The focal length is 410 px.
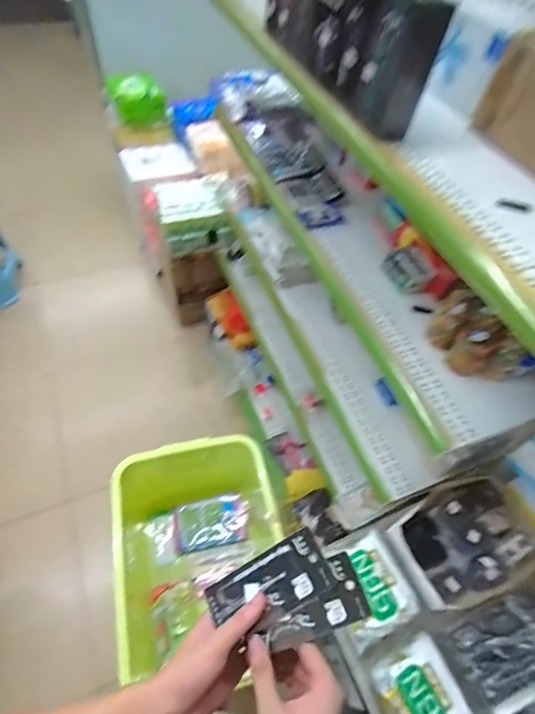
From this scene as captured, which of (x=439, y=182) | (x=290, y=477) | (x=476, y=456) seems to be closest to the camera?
(x=439, y=182)

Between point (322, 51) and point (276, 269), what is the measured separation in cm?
56.0

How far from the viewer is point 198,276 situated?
1.88 m

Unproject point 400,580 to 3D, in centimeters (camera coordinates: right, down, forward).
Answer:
(23.6, 39.6, 72.8)

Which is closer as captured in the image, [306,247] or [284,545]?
[284,545]

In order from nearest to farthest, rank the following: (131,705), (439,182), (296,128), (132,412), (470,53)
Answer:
(131,705), (439,182), (470,53), (296,128), (132,412)

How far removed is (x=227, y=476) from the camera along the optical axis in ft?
4.24

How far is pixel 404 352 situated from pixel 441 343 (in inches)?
2.65

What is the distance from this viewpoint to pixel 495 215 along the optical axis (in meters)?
0.56

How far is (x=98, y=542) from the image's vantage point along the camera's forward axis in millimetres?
1613

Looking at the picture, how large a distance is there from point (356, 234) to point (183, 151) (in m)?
1.76

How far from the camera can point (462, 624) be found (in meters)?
0.76

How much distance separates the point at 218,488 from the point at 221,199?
99.4cm

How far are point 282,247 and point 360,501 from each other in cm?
74.2

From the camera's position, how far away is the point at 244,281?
1733 mm

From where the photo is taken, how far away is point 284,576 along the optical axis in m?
0.44

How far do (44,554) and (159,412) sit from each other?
2.801 feet

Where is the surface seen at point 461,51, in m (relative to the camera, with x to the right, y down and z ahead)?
(0.347, -0.547, 0.736)

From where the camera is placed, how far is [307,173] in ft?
3.60

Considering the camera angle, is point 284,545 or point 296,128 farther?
point 296,128

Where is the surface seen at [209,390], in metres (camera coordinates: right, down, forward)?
(-0.300, 0.175, 2.140)

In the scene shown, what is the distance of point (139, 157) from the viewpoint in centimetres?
245.6

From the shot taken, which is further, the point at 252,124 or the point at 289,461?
the point at 289,461
